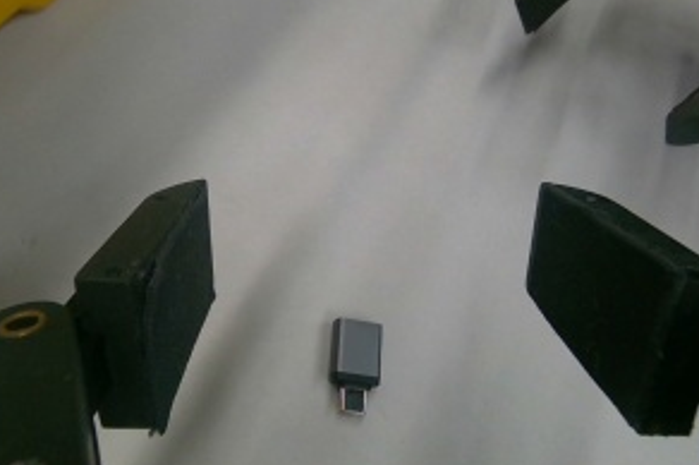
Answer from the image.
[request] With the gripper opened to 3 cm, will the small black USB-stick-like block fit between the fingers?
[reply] Yes.
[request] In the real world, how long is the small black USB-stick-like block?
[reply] Roughly 3 cm.
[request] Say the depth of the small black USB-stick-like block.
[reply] Roughly 15 cm.
